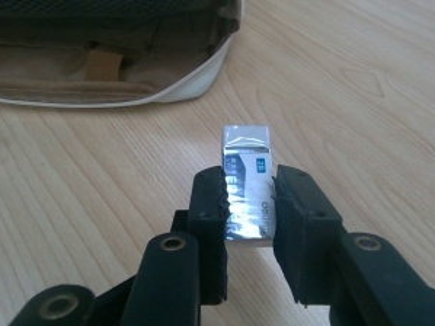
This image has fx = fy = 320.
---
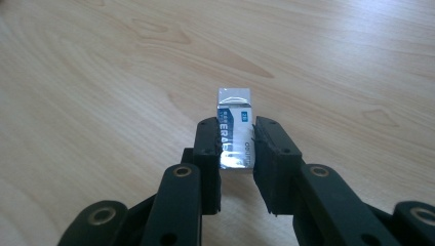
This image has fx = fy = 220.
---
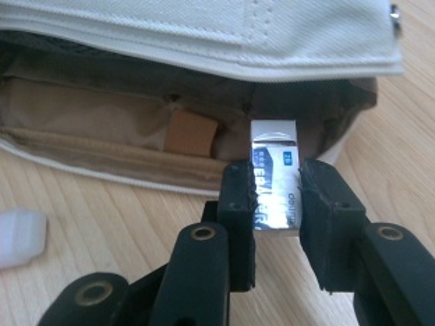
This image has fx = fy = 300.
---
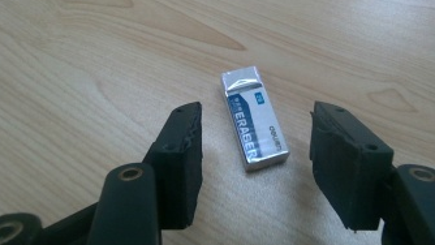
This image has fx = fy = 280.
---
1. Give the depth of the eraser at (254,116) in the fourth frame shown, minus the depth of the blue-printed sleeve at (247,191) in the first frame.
1.0 inches.
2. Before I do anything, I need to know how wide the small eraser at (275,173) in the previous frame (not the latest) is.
Approximately 0.5 inches.
